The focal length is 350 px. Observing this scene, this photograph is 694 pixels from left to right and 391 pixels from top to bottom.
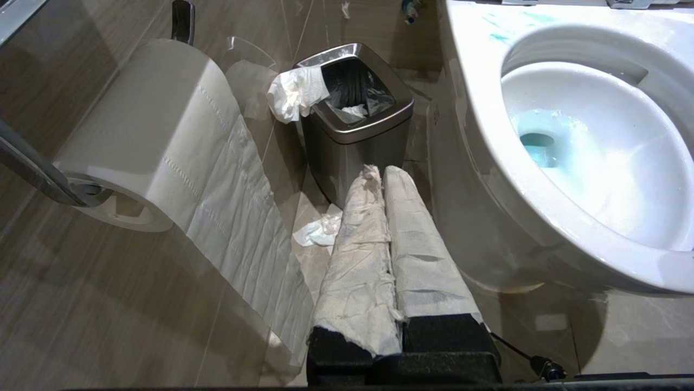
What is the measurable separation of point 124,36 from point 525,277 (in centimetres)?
74.2

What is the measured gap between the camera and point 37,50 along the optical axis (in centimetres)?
20.1

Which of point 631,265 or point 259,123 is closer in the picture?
point 631,265

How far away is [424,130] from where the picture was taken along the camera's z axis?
3.402ft

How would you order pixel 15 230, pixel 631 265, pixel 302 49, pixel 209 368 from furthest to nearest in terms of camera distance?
pixel 302 49 > pixel 209 368 > pixel 631 265 > pixel 15 230

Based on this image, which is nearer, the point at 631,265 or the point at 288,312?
the point at 631,265

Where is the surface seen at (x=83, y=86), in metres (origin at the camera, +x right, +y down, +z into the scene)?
(-0.176, -0.074, 0.233)

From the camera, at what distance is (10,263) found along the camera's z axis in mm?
198

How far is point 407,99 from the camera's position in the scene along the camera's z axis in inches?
25.41

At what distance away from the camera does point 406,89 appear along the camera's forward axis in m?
0.658

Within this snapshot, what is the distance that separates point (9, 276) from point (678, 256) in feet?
1.800

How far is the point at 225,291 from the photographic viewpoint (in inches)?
19.04

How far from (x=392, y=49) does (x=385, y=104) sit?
0.487 m

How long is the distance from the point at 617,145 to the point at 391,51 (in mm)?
714

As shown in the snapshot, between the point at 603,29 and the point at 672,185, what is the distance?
259mm

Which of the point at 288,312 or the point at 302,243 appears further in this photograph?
the point at 302,243

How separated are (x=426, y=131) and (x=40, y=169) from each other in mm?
980

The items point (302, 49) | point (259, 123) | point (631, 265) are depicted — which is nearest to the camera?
point (631, 265)

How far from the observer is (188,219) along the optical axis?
20.4 cm

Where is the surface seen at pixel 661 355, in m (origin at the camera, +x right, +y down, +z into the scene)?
(0.641, 0.323, 0.708)

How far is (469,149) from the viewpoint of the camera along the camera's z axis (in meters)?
0.475

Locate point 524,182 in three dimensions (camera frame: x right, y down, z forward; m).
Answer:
(0.202, -0.018, 0.399)

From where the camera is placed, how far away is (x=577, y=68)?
60.0cm
